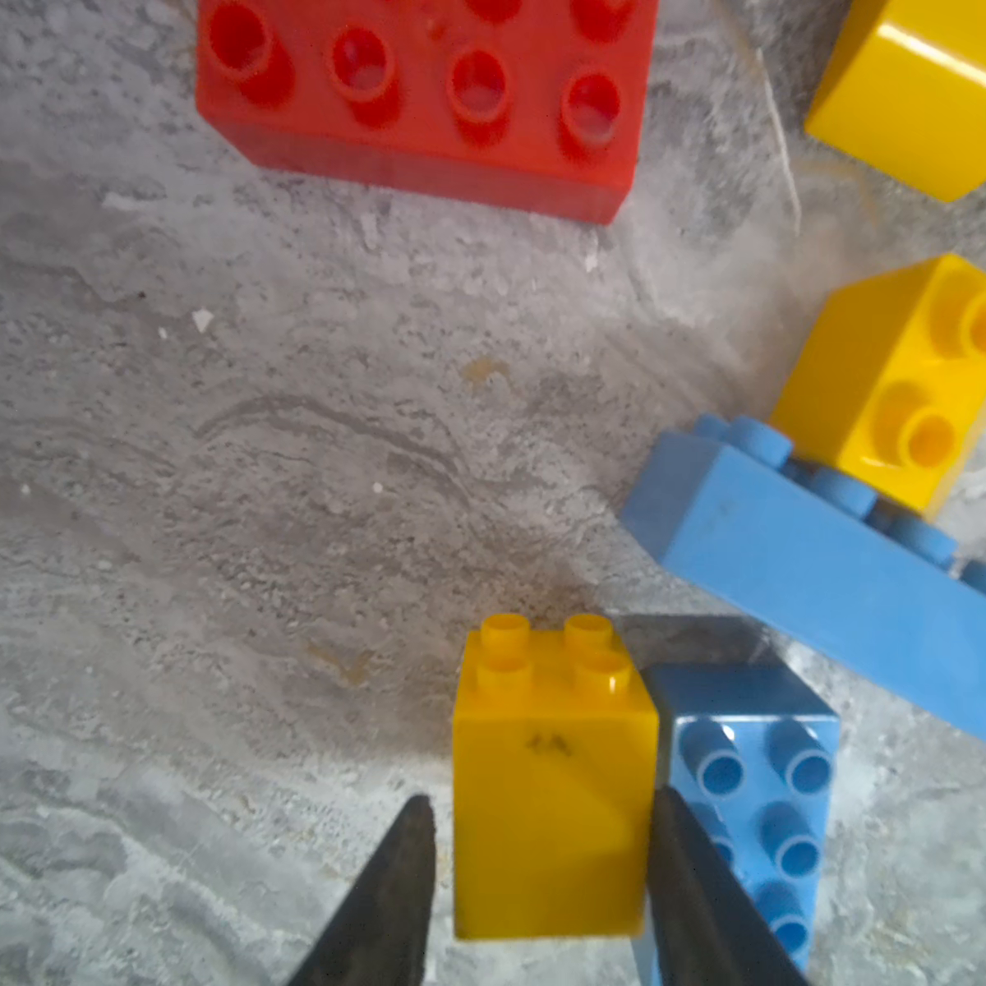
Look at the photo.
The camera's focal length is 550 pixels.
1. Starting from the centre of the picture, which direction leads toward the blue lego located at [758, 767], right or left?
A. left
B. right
B
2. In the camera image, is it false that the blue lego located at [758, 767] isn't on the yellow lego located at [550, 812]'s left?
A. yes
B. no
B
